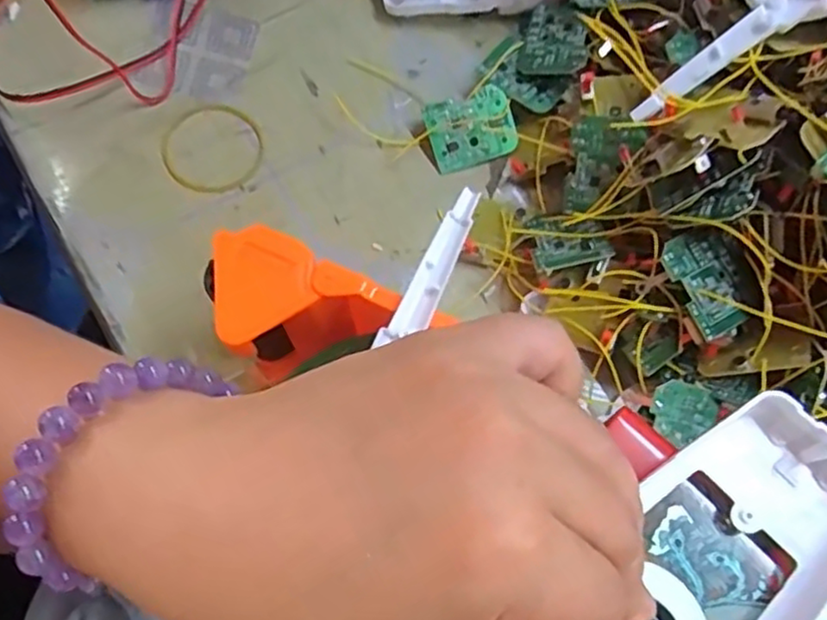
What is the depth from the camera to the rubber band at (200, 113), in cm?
33.4
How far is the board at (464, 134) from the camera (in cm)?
33.5
